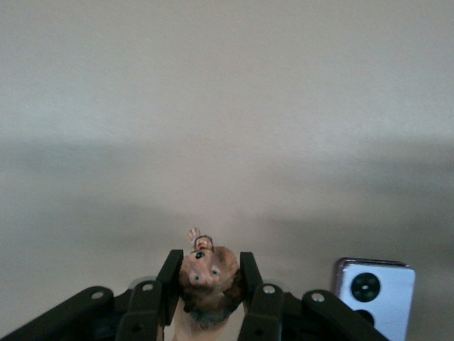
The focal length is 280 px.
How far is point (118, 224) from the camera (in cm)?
28.0
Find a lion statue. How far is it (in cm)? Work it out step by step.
Position in the image: (207, 270)
Endpoints: (180, 283), (242, 290)
Size in pixels = √((242 − 180)² + (290 − 283)²) = 62 px
Real size ≈ 2.9 cm
Depth = focal length × real size / size in pixels = 280 × 2.9 / 62 = 13.1 cm
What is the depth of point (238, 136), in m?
0.27
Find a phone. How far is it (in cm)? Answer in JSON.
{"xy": [374, 295], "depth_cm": 27.2}
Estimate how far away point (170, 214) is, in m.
0.28
